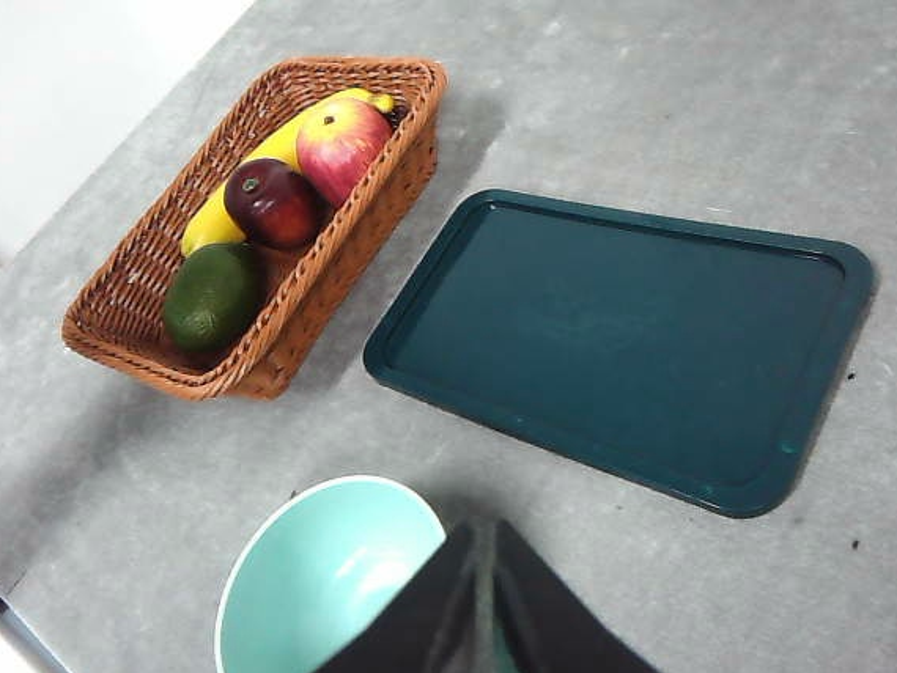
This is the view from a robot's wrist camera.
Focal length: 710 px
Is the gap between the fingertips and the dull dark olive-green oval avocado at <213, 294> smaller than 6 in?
nope

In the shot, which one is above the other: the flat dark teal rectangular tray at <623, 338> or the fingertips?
the flat dark teal rectangular tray at <623, 338>

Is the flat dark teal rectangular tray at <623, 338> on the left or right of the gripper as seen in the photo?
right

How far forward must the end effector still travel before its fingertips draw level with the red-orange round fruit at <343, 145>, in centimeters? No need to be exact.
about 40 cm

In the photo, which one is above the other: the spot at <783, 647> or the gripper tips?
the gripper tips

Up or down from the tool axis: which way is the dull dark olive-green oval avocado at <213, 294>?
down

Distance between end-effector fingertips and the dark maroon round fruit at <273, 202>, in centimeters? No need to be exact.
about 42 cm

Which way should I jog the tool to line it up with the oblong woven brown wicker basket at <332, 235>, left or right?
left

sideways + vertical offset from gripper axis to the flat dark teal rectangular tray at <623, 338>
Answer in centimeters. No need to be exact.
right by 8 cm, down by 5 cm

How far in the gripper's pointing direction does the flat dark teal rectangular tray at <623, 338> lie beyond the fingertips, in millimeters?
about 275 mm

